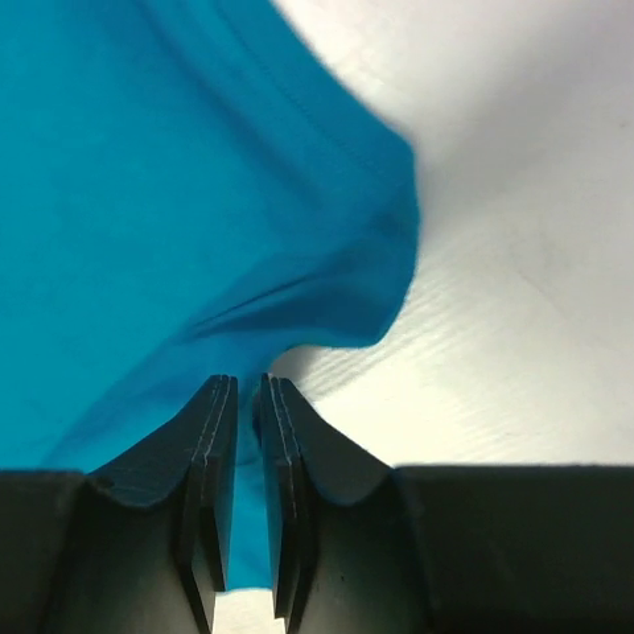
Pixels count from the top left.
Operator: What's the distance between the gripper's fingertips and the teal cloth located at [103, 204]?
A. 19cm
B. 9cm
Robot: B. 9cm
